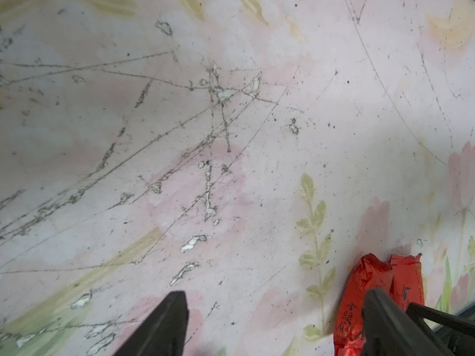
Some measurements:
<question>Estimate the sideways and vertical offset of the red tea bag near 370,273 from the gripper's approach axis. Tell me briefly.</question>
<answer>Go 0.092m right and 0.123m down.</answer>
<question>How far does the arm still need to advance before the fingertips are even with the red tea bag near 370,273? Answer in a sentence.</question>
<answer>The red tea bag near 370,273 lies ahead of the gripper tips, along the gripper axis, by 0.117m.</answer>
